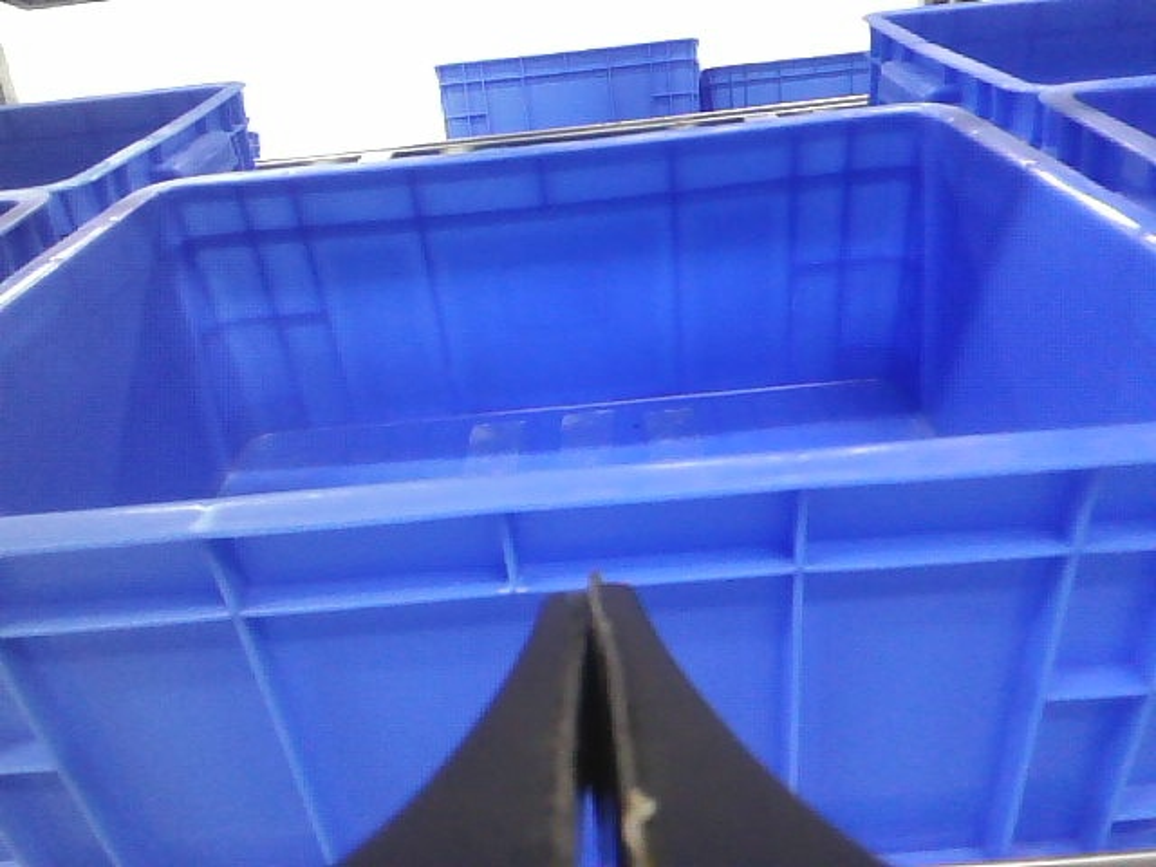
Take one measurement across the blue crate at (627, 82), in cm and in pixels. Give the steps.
Physical size ≈ 39.0 cm
Edge pixels: (442, 102), (697, 75)
Size in the image = √((697 − 442)² + (102 − 75)²) = 256 px
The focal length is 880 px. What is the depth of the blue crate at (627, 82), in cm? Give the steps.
Depth = focal length × physical size / size in the image = 880 × 39.0 / 256 = 134.1 cm
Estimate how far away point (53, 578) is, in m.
0.210
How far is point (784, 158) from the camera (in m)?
0.460
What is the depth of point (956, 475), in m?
0.192
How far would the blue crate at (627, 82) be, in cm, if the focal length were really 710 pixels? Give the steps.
Depth = focal length × physical size / size in the image = 710 × 39.0 / 256 = 108.2 cm
